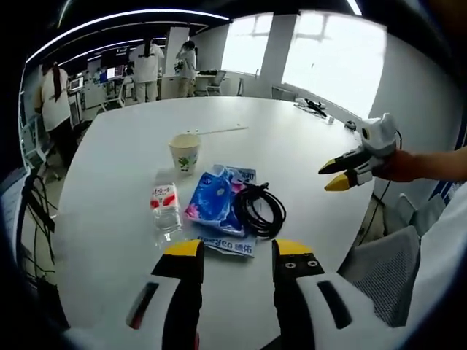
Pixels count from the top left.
Q1. Tell me how long the paper cup is, end to end. Report lengths in centimetres. Digits only.
A1. 9.4

Q2. the paper cup or the white table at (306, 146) nearer to camera
A2. paper cup

